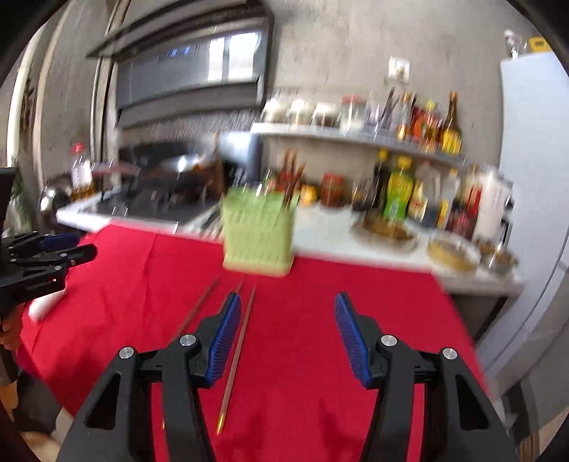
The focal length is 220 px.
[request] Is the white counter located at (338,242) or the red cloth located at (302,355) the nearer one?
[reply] red cloth
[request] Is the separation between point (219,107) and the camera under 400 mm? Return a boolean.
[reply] False
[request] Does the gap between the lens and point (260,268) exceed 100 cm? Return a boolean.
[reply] False
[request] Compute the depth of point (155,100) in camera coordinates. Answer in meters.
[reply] 0.756
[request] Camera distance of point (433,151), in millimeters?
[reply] 588
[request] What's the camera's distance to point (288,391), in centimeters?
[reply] 21.5
